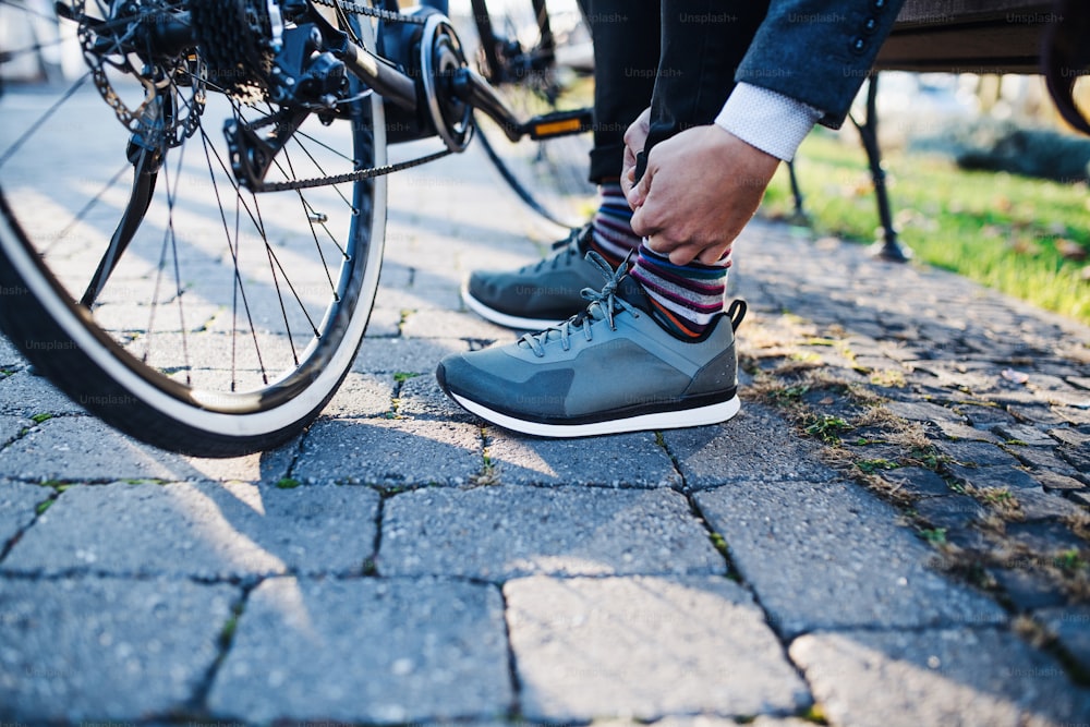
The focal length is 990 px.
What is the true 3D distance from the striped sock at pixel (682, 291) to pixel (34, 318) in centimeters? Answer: Just about 59.4 cm.
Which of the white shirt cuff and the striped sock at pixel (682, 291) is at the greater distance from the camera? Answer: I think the striped sock.
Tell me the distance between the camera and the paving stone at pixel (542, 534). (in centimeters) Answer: It's about 83.9 cm away.
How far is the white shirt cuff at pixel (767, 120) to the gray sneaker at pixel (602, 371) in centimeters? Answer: Straight line: 30.5 cm.
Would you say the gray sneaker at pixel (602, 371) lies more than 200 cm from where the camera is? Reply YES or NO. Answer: NO
